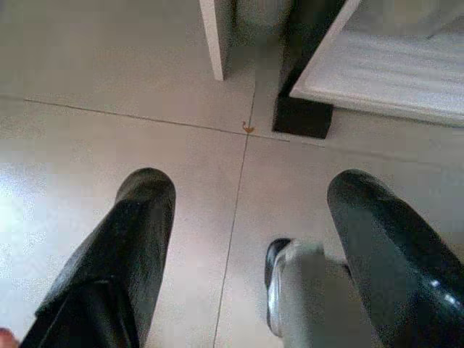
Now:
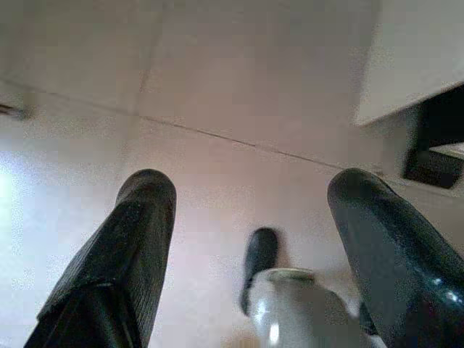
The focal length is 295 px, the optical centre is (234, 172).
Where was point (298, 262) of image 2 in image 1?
hidden
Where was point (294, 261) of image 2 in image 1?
hidden
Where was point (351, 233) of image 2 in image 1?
on the gripper
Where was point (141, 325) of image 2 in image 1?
on the gripper
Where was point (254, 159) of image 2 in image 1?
[111, 127]
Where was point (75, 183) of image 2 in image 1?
out of view
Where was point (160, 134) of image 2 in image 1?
[6, 109]
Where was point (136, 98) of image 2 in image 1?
out of view
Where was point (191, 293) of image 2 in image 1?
[55, 276]
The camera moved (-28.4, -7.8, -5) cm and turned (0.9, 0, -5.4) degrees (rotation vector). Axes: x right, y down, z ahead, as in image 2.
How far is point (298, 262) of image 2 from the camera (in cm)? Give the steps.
Match in image 1: hidden, so can't triangulate
Estimated depth ≈ 63.9 cm
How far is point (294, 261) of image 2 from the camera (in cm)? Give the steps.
Match in image 1: hidden, so can't triangulate
Estimated depth ≈ 63.9 cm
